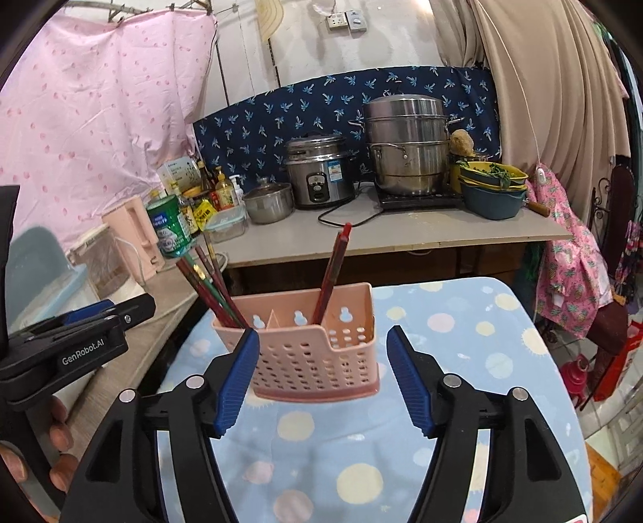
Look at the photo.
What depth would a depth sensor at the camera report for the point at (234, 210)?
around 34.5 inches
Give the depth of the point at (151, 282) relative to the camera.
around 23.5 inches
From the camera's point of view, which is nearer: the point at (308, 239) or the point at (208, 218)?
the point at (308, 239)
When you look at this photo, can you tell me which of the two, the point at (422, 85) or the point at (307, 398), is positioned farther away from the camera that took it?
the point at (422, 85)
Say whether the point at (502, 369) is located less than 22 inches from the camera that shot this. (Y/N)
Y
